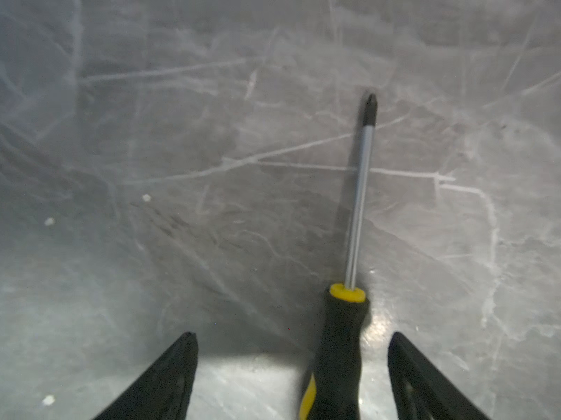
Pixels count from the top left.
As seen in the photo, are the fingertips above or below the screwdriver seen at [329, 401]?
Above
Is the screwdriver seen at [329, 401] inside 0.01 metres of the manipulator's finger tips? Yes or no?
No
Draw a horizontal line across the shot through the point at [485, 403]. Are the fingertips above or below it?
Above
